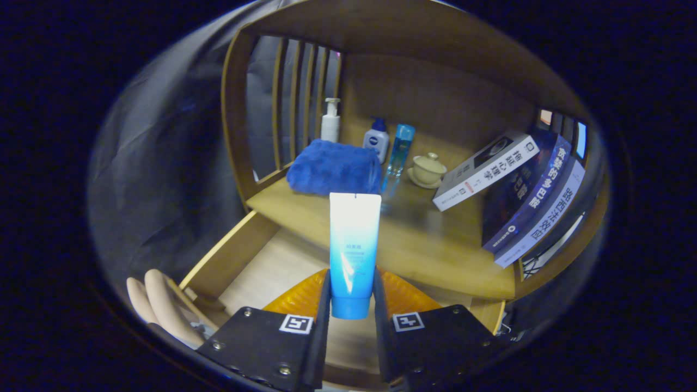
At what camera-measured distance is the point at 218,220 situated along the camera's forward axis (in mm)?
607

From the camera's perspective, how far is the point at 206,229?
1.824 feet

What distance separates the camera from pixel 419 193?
0.365 m

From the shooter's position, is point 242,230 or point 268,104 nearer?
point 242,230

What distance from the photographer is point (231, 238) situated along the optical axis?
248mm

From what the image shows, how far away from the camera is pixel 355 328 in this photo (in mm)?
236

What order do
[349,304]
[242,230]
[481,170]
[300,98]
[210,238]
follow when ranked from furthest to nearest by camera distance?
[210,238] → [300,98] → [242,230] → [481,170] → [349,304]

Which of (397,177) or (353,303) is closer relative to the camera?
(353,303)

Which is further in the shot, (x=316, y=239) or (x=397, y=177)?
(x=397, y=177)

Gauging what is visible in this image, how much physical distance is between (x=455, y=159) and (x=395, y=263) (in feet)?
1.133

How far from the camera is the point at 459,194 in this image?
281 mm

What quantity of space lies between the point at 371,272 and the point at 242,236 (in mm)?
257

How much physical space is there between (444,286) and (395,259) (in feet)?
0.282

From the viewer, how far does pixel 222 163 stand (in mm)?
518

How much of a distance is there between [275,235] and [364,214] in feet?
1.024

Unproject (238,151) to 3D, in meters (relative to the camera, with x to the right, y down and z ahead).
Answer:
(-0.178, -0.093, 0.226)

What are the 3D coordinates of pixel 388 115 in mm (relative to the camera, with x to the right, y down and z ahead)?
(90, -255, 392)

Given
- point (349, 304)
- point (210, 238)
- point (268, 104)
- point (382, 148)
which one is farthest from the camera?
point (210, 238)

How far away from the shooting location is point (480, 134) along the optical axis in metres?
0.316

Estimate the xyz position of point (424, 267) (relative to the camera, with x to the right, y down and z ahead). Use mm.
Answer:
(100, 102, 221)

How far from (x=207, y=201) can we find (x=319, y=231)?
60.1 centimetres

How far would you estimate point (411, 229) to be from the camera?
0.908ft

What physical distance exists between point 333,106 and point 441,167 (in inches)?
11.33
